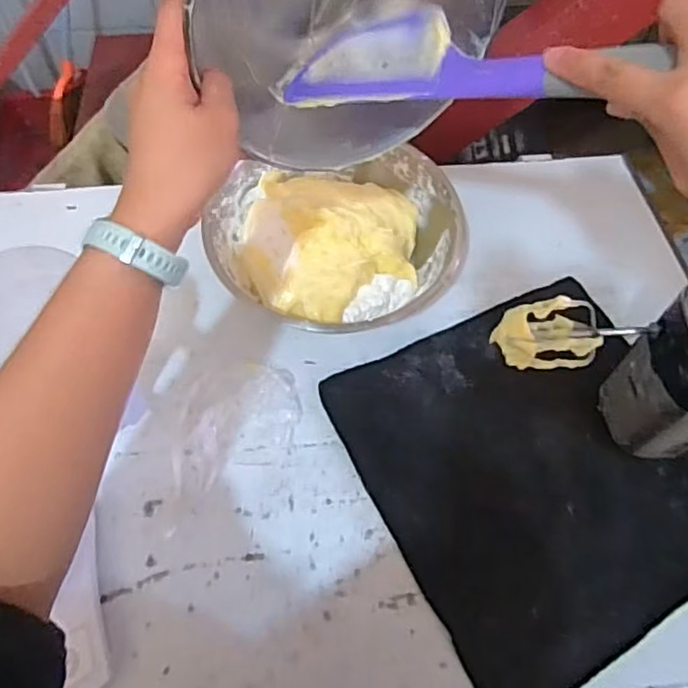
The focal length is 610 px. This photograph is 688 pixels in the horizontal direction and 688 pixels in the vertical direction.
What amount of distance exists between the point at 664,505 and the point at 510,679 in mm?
196

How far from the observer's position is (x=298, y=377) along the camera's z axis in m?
0.59

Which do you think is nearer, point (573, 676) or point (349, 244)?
point (573, 676)

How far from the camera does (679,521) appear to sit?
553 mm

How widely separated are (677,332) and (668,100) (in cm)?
25.9

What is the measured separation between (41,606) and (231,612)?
0.701 ft

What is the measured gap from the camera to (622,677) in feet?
1.64

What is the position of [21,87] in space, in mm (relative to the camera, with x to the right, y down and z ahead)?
(-829, -665, 1472)

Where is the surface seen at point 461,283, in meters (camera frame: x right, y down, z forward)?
(0.124, -0.070, 0.647)

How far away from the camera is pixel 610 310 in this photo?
0.63 m

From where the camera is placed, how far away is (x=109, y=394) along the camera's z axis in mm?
328

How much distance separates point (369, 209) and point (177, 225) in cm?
31.2

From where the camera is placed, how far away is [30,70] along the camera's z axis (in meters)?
1.47

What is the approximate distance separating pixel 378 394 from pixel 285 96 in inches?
11.41

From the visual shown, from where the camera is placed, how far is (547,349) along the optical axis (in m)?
0.44

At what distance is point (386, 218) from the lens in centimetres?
60.5

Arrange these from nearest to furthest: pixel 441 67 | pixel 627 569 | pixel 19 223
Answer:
pixel 441 67, pixel 627 569, pixel 19 223

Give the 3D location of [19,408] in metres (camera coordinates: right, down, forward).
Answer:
(-0.153, 0.027, 0.298)

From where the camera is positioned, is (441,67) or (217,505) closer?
(441,67)

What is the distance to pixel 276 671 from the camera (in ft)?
1.62

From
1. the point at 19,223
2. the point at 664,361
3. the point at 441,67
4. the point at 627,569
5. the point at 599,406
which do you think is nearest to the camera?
the point at 441,67

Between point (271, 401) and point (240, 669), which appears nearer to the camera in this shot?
point (240, 669)

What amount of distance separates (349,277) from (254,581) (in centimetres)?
25.8
